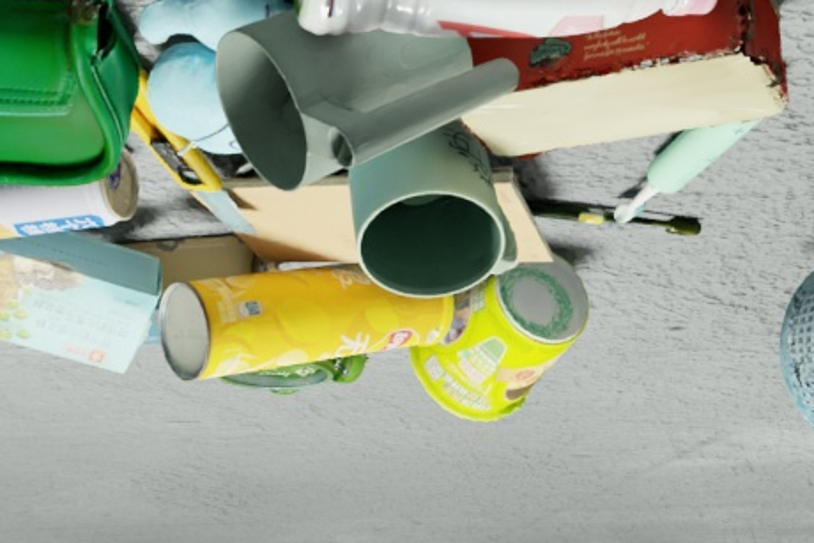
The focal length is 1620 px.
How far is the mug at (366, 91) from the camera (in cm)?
78.9
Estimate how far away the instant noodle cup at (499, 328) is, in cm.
124.0
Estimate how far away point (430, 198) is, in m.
0.897
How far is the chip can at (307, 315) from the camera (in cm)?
116.4
